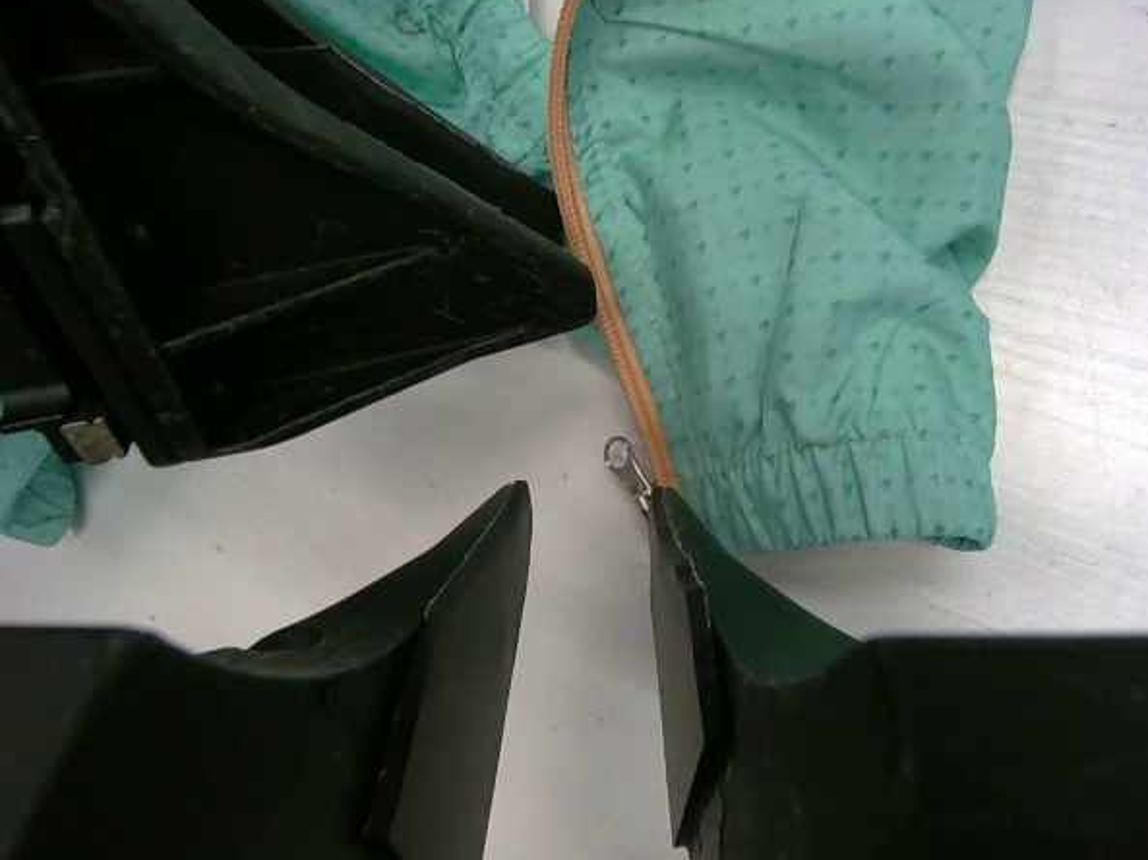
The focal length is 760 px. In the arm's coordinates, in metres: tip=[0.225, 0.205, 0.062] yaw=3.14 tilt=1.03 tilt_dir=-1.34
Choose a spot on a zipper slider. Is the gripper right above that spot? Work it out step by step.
Zipper slider: pixel (622, 458)
Going straight down, the gripper lands at: (665, 505)
Error right in the image: about -0.012 m
Error up in the image: about 0.012 m
Image right, in the arm's axes = (cos(yaw), sin(yaw)) = (cos(3.14), sin(3.14)) = (-1.000, 0.002)
Image up, in the arm's axes = (-sin(yaw), cos(yaw)) = (-0.002, -1.000)
Move = error right * image right + error up * image up = -0.012 * (-1.000, 0.002) + 0.012 * (-0.002, -1.000) = (0.012, -0.012) m
New position = tip + move = (0.225, 0.205) + (0.012, -0.012) = (0.237, 0.193) m
Length of the move = sqrt(0.012^2 + (-0.012)^2) = 0.017 m
Lined up (within 0.02 m)? 0.017 < 0.02, so yes
